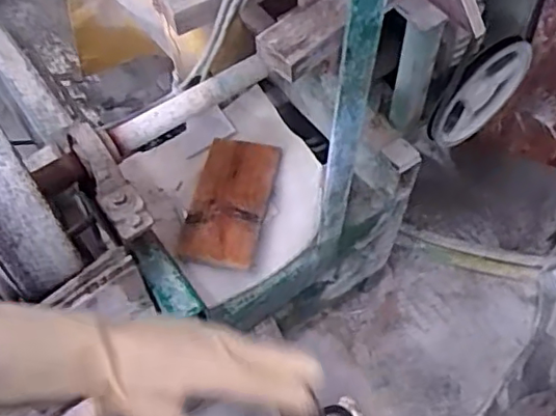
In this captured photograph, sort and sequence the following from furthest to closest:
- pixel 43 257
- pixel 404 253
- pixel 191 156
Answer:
1. pixel 404 253
2. pixel 191 156
3. pixel 43 257

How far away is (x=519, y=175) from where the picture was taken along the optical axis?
1.57 metres

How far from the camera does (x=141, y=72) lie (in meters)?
1.59

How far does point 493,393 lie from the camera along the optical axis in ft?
4.25

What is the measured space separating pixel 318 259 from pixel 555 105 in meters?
0.72

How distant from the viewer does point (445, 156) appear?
1548 mm

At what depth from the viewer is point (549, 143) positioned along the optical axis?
149.4cm

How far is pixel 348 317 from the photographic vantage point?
4.502ft

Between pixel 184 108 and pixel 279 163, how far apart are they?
251 millimetres

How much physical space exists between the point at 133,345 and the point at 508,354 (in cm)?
105.0

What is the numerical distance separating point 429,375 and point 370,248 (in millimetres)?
316

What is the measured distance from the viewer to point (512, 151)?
1.57 meters

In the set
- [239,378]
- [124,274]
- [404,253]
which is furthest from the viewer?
[404,253]

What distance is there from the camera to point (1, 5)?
1.68 m

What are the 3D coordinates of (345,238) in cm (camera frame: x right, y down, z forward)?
(11.5, 5.1, 107.3)

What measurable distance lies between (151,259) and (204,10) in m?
0.35

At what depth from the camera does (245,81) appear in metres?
0.90

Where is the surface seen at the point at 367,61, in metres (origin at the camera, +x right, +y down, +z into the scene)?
(0.099, -0.163, 0.695)

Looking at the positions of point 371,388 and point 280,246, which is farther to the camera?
point 371,388

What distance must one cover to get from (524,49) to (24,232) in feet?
2.50

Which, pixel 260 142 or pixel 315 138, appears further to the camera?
pixel 315 138

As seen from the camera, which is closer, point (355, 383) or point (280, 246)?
point (280, 246)

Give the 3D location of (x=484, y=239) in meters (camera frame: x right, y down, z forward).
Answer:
(0.484, 0.073, 1.468)
